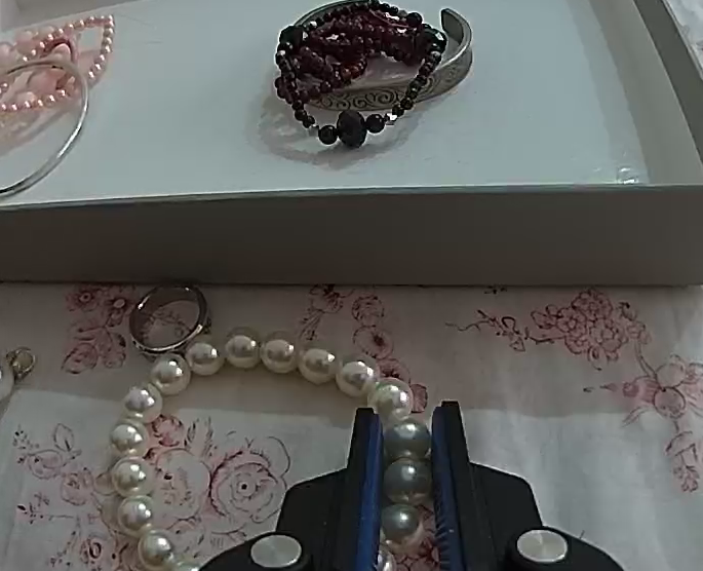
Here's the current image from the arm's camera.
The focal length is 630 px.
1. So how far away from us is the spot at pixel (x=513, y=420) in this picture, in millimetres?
127 millimetres.
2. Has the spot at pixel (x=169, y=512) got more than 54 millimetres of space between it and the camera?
Yes.
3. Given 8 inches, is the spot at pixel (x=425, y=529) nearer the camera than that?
Yes.
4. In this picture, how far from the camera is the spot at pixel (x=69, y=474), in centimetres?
13.4 centimetres.
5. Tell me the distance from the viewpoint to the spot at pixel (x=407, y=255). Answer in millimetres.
140 millimetres.
